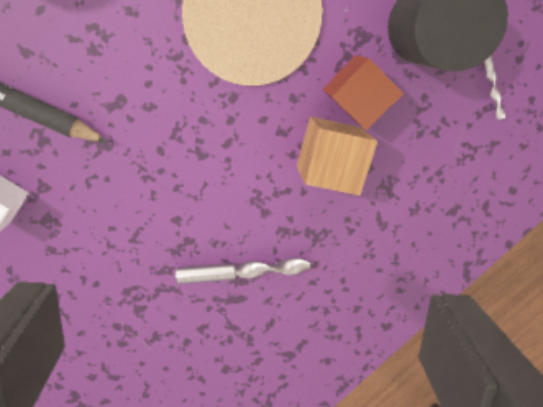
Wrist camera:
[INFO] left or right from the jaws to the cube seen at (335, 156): Right
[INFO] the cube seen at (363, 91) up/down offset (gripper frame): Up 2.8 cm
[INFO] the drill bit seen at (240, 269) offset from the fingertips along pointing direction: 18.5 cm
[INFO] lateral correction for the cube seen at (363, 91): Right 7.1 cm
